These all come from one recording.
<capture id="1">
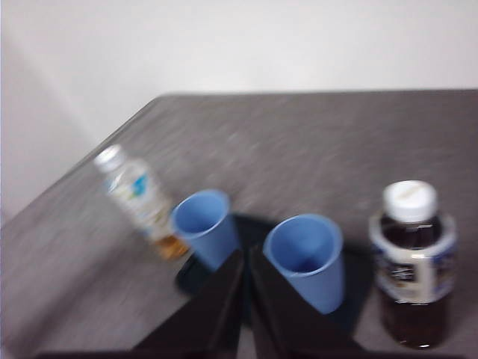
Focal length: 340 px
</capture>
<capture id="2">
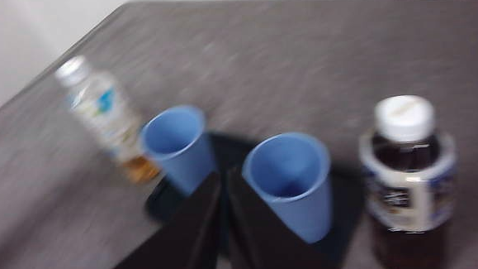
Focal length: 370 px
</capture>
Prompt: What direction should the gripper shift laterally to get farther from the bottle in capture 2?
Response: left

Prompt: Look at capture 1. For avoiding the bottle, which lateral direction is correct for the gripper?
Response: left

